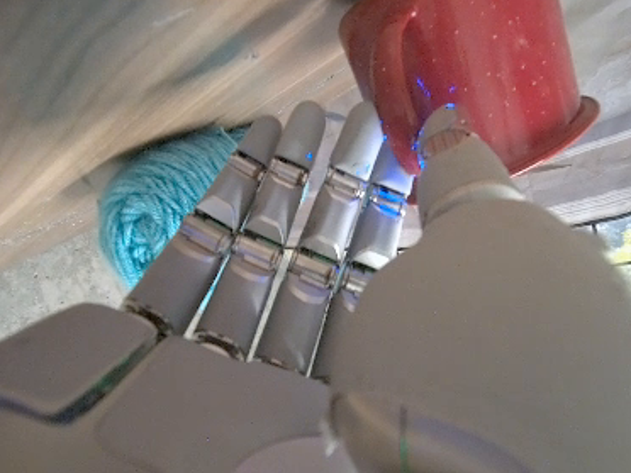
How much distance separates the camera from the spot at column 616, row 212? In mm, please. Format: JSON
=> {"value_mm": 528}
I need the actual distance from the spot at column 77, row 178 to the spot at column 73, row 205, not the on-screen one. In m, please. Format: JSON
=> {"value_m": 0.096}
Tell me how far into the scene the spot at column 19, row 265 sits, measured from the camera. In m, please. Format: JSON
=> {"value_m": 0.467}
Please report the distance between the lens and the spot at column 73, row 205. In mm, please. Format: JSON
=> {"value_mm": 293}
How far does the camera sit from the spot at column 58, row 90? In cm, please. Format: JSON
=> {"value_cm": 11.0}
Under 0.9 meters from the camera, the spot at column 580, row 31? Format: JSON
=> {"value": true}
